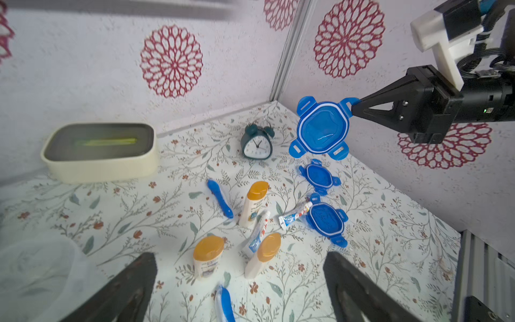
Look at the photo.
How far must the arm move sideways so the gripper is aligned with the lifted lid @ (321, 125), in mm? Use a full sentence.
=> The side-to-side move that centers the gripper on the lifted lid @ (321, 125) is 126 millimetres to the right.
Along the gripper's pointing direction, how far is the fingertip plane from the teal alarm clock @ (256, 142), in mm? Use a full sentence.
=> The axial distance from the jaws to the teal alarm clock @ (256, 142) is 391 millimetres.
How far must the end effector move forward until its tips are level with the lifted lid @ (321, 125), in mm? Use a full sentence.
=> To be level with the lifted lid @ (321, 125), the gripper must still advance 226 millimetres.
Is the teal alarm clock @ (256, 142) on the left or right of the gripper as seen in the photo? Use a full sentence.
=> To line up with the teal alarm clock @ (256, 142), the gripper must shift right.
